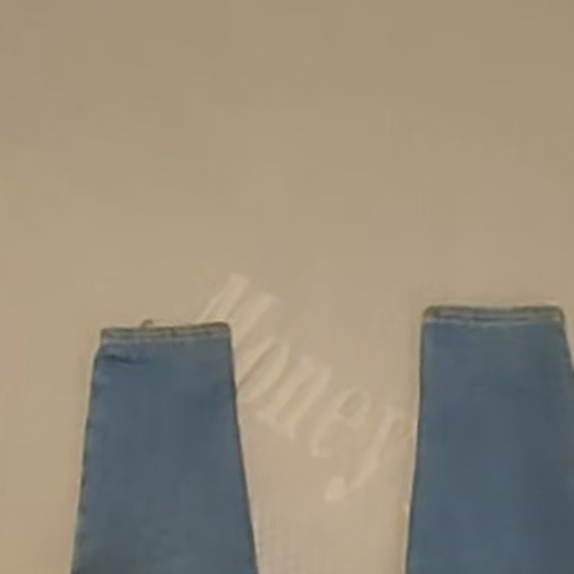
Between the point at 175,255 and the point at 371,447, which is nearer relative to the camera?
the point at 371,447

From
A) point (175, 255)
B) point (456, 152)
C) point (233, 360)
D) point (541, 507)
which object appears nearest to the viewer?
point (541, 507)

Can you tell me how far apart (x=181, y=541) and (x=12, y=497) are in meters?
0.16

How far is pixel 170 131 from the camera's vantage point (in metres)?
1.29

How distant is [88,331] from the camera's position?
1061 millimetres

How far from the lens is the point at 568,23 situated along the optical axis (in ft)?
4.26

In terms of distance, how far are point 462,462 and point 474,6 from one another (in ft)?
2.05

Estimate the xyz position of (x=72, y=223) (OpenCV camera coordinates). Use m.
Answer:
(-0.232, -0.068, 1.179)

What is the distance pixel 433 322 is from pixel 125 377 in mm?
291

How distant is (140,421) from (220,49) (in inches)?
21.72

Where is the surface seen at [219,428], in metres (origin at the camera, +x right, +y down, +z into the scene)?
(-0.061, 0.127, 0.996)

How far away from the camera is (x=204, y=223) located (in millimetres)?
1183

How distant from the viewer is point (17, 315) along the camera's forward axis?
108.4 cm

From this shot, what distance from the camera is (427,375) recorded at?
3.320ft

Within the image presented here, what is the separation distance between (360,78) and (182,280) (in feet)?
1.20

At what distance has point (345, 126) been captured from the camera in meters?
1.28

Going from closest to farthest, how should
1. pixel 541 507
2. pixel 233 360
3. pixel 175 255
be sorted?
1. pixel 541 507
2. pixel 233 360
3. pixel 175 255

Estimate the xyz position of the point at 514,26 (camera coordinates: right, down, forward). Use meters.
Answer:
(0.274, -0.314, 1.310)

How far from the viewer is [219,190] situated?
122.3cm

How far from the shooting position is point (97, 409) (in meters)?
1.01

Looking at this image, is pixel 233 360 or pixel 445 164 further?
pixel 445 164

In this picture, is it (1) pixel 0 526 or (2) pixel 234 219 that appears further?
(2) pixel 234 219

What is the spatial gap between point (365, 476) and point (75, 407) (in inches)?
10.67
